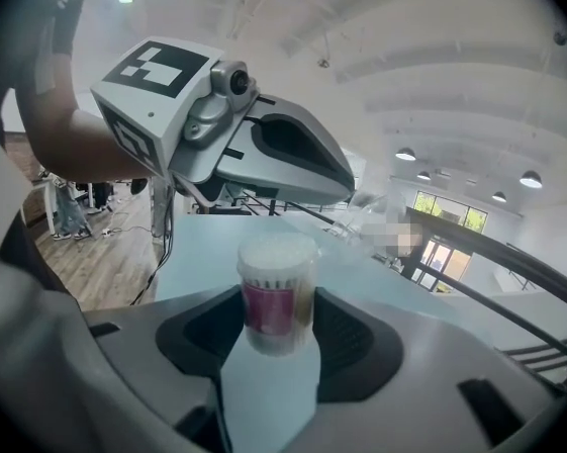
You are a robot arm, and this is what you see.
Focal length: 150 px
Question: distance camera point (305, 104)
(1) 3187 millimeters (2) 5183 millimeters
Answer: (1)

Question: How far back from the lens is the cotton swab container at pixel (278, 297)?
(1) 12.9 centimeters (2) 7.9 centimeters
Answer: (2)

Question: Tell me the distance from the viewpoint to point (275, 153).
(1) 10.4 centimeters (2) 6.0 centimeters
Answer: (1)

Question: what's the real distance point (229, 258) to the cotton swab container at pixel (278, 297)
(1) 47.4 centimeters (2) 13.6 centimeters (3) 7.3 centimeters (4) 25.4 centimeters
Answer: (1)

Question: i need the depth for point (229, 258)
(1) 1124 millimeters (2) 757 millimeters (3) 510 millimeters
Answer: (3)

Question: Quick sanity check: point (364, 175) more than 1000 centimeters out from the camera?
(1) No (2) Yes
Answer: (1)

